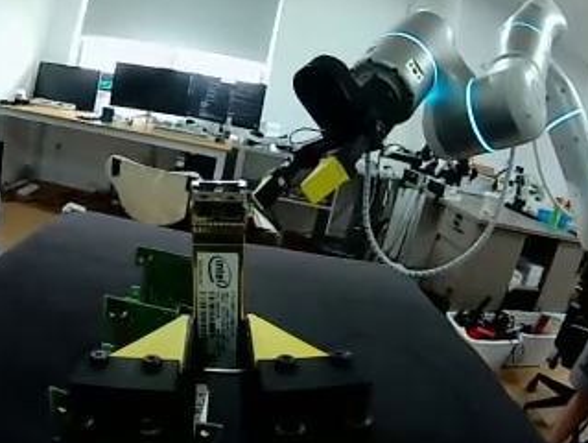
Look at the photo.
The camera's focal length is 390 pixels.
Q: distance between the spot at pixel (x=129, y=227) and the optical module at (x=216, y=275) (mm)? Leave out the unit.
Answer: 613
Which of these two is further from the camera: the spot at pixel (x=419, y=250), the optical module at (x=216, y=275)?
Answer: spot at pixel (x=419, y=250)
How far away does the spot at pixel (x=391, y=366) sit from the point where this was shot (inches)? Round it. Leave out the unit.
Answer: 18
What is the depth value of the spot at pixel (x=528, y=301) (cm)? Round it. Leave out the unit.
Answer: 212
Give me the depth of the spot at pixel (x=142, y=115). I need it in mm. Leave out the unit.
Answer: 2768
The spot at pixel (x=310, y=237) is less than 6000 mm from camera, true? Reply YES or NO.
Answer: YES.
